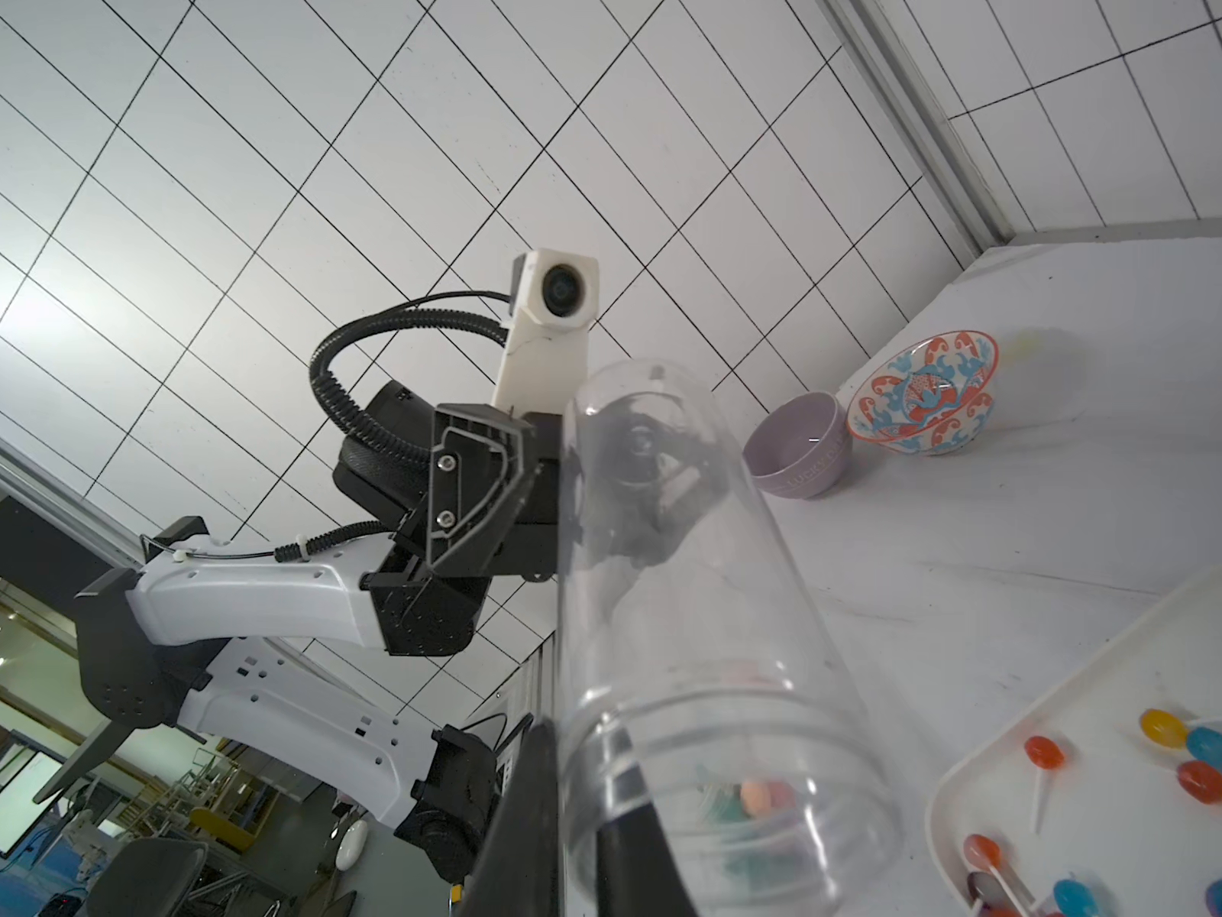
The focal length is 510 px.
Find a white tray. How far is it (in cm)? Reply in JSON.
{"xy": [1141, 842], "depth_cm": 22.5}
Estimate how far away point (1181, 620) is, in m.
0.26
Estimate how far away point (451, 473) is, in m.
0.22
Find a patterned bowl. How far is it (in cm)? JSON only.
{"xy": [932, 390], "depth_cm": 48.0}
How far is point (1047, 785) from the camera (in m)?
0.26
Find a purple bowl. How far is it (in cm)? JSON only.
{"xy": [809, 472], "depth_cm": 49.4}
